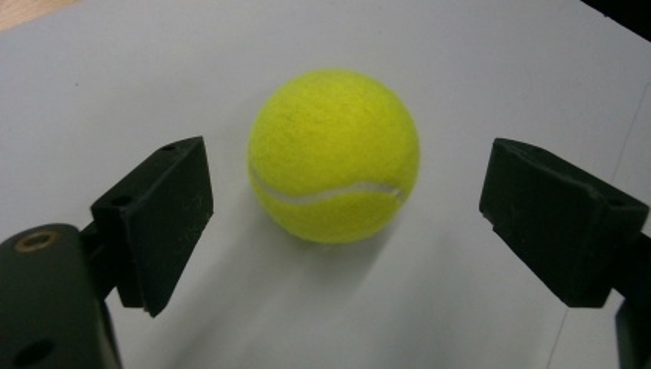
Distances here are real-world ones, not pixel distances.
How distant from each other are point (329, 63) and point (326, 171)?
0.12m

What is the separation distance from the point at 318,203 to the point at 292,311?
5.4 cm

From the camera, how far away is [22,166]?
0.14 m

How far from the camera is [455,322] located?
0.14 meters

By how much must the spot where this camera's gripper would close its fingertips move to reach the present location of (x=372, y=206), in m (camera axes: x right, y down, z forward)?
(0.011, 0.012, 0.002)

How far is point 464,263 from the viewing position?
0.519ft

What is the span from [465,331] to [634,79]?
0.26m

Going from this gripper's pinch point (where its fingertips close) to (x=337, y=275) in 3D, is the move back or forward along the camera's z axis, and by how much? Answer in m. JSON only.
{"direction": "forward", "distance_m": 0.036}

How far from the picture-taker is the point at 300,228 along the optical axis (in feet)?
0.39

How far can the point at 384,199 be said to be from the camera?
110 mm

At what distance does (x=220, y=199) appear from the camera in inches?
5.94

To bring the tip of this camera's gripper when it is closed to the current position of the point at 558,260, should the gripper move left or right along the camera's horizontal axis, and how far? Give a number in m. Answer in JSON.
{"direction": "right", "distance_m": 0.048}

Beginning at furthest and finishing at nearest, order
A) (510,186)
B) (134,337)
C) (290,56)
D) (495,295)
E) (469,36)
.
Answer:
(469,36), (290,56), (495,295), (134,337), (510,186)

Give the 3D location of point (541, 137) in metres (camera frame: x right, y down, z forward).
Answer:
(0.136, -0.030, 0.209)

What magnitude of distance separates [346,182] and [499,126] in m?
0.15

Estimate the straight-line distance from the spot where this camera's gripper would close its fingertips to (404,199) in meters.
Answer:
0.03

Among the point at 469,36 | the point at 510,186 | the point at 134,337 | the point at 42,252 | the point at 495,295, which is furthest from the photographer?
the point at 469,36

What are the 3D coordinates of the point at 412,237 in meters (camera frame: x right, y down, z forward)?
(0.041, 0.025, 0.159)

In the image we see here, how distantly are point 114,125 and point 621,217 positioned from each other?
0.19 meters

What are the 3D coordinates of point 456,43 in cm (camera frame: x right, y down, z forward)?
(9.4, -10.1, 23.7)

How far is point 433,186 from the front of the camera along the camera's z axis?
0.574ft

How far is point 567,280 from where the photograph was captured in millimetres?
73

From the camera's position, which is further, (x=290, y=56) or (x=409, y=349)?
(x=290, y=56)

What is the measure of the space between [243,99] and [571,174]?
15.1 centimetres

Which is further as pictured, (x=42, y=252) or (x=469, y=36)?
(x=469, y=36)

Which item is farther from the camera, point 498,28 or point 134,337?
point 498,28

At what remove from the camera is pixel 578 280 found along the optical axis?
2.77 inches
